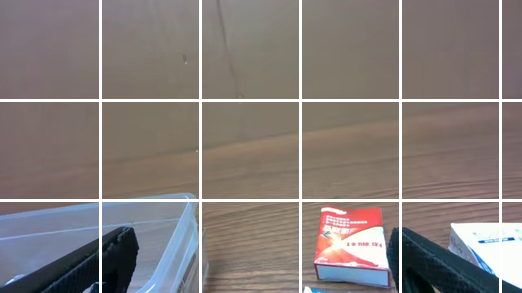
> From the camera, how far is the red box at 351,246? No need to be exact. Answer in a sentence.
From the lens, the red box at 351,246 is about 278 mm away.
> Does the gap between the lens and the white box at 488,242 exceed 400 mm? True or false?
False
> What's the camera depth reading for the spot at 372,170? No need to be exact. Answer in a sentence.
The range from the camera to the spot at 372,170 is 440 mm.
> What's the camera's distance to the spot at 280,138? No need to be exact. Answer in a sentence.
The z-distance from the camera to the spot at 280,138 is 633 mm.
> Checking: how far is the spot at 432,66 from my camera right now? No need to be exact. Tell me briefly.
The depth at the spot at 432,66 is 556 mm.
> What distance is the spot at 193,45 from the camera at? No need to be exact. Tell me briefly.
The spot at 193,45 sits 576 mm from the camera.
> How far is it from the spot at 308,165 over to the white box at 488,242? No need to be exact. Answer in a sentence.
A string stretched from the spot at 308,165 to the white box at 488,242 would measure 292 mm.
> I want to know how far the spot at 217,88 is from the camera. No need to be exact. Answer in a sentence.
The picture puts the spot at 217,88 at a depth of 611 mm.
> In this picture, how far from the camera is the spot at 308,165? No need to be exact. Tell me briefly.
The spot at 308,165 is at a depth of 496 mm.
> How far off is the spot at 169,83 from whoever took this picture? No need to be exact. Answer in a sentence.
The distance from the camera to the spot at 169,83 is 614 mm.
